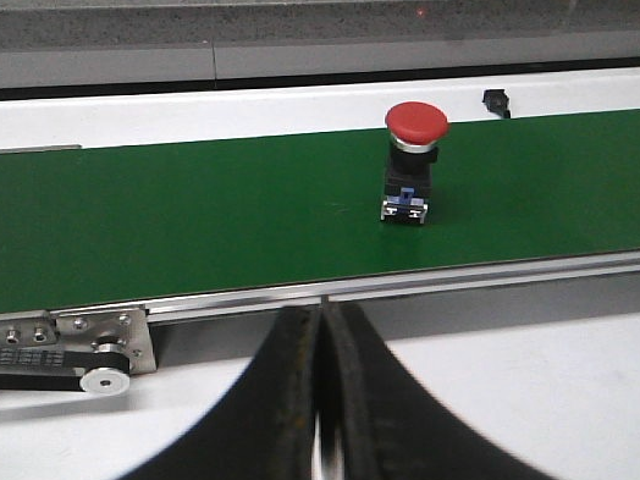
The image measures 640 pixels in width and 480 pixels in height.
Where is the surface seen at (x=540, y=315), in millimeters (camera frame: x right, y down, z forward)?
(160, 55, 442)

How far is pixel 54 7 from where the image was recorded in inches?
21.18

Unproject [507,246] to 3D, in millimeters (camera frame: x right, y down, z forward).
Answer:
(121, 4, 390)

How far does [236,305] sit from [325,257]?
6.3cm

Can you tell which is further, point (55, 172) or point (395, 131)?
point (55, 172)

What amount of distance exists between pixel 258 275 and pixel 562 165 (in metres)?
0.246

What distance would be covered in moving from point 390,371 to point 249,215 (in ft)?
1.049

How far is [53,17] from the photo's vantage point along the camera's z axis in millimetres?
544

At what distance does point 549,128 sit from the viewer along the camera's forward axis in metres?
0.479

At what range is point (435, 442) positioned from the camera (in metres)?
0.072

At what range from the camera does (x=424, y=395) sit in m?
0.084

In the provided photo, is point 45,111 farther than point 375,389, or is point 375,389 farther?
point 45,111

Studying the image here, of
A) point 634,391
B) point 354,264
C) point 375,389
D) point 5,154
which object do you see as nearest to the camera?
point 375,389

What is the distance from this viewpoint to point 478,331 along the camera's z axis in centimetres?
43.0

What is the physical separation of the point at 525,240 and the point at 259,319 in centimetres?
19.0

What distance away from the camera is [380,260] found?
0.378 meters

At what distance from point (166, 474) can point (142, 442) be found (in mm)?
330

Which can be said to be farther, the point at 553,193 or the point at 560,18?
the point at 560,18

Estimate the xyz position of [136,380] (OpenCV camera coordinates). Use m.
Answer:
(-0.119, 0.090, 0.393)

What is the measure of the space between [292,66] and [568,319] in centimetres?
36.9

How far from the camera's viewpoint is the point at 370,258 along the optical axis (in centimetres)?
38.0

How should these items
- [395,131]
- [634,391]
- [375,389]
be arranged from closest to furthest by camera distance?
[375,389] → [395,131] → [634,391]

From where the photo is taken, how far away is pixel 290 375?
0.089m
